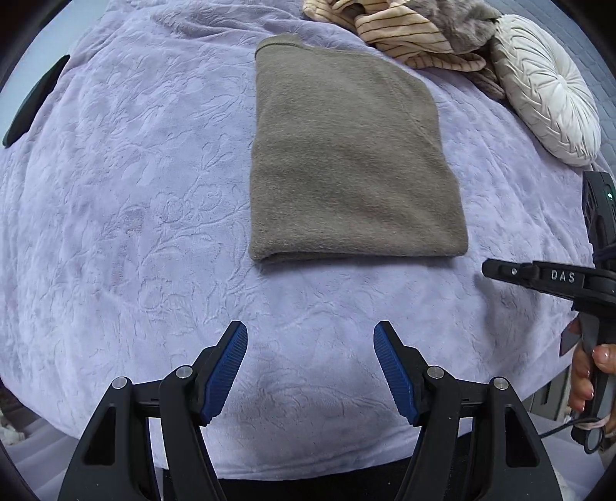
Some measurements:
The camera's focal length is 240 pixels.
How far back from the lens is the surface at (401,143)?
[a] 8.9 centimeters
[b] 19.6 centimeters
[c] 1.8 centimeters
[d] 4.1 centimeters
=> [b] 19.6 centimeters
Tell me: the surface at (237,308) or the surface at (466,126), which is nearer the camera?
[a] the surface at (237,308)
[b] the surface at (466,126)
=> [a] the surface at (237,308)
Guess how far the surface at (115,258) is from the lens.
[a] 17.5 centimeters
[b] 30.0 centimeters
[c] 6.0 centimeters
[d] 10.2 centimeters
=> [a] 17.5 centimeters
